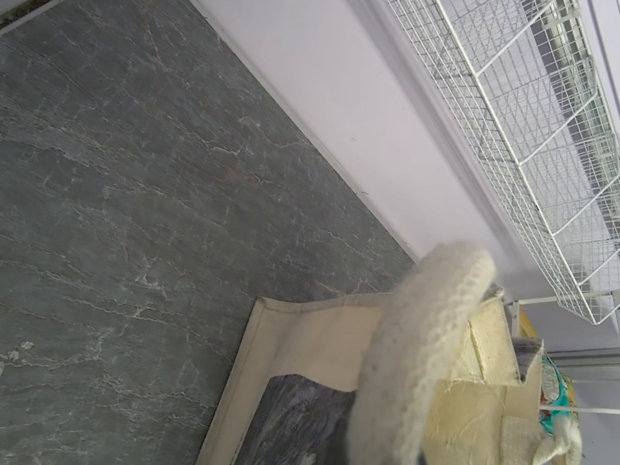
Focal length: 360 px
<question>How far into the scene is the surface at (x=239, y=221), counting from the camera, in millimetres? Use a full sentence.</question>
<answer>In camera coordinates, the surface at (x=239, y=221) has a depth of 481 mm.</answer>
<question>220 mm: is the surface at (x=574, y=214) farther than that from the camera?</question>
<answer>Yes.</answer>
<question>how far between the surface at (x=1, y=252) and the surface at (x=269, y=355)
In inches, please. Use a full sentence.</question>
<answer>The segment joining the surface at (x=1, y=252) and the surface at (x=269, y=355) has a length of 9.6 in.</answer>
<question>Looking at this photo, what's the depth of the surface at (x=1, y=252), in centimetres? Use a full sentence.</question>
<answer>The z-distance from the camera to the surface at (x=1, y=252) is 32.8 cm.</answer>
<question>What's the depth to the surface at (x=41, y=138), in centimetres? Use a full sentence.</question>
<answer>Measured from the camera, the surface at (x=41, y=138) is 36.4 cm away.</answer>
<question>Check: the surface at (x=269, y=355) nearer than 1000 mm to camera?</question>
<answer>Yes.</answer>
